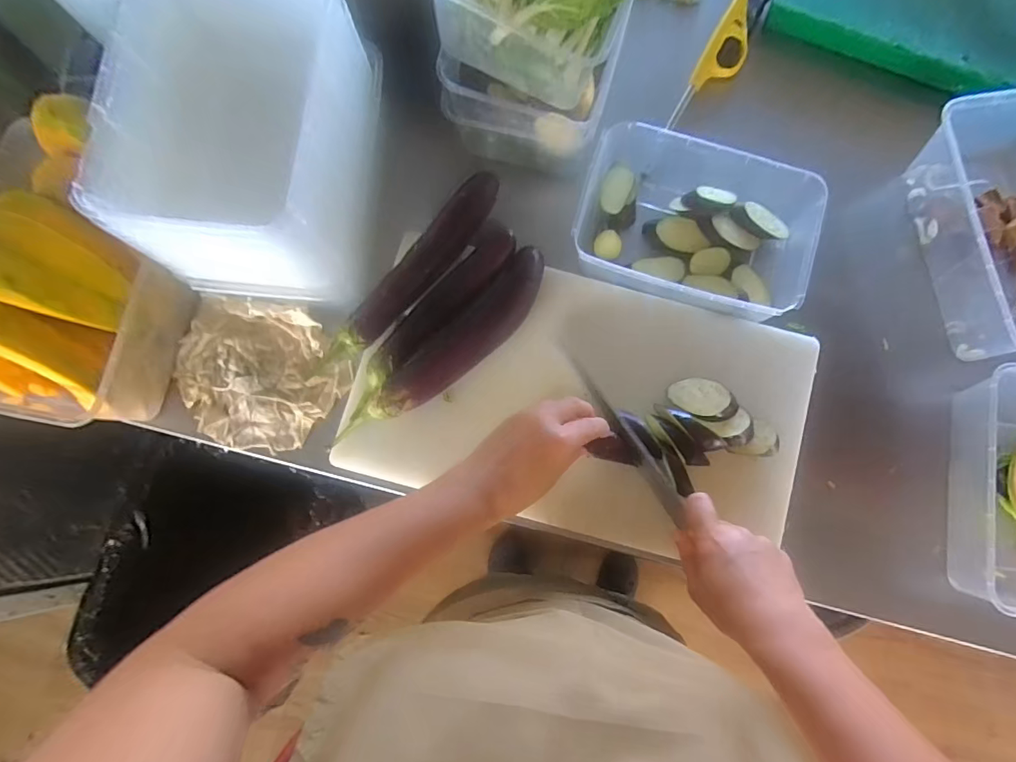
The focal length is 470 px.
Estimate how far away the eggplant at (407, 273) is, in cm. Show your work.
Endpoints: (489, 173), (321, 373)
Physical size ≈ 25.2 cm
Apparent size = √((489 − 321)² + (373 − 173)²) = 261 px
Distance = focal length × physical size ÷ apparent size = 470 × 25.2 ÷ 261 = 45.4 cm
